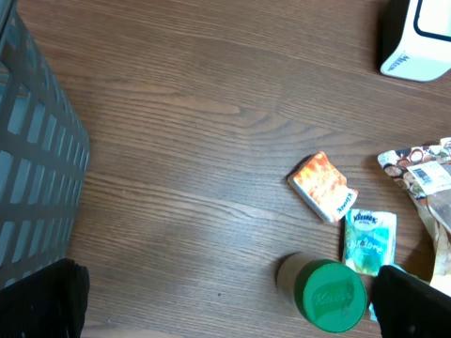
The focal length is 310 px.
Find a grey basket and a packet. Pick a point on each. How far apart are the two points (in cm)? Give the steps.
Grey basket: at (7, 141), depth ≈ 15.4 cm
Packet: at (370, 225), depth ≈ 35.7 cm
Difference across the image ≈ 29.2 cm
Depth difference = 35.7 − 15.4 = 20.3 cm
Straight-line distance = √(difference across the image² + depth difference²) = √(29.2² + 20.3²) = 35.6 cm
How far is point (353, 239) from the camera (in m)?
0.369
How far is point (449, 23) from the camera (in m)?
0.376
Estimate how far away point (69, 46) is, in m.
0.382
